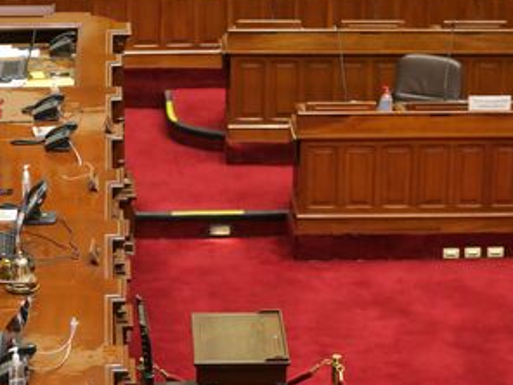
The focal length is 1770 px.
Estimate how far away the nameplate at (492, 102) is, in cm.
1032.8
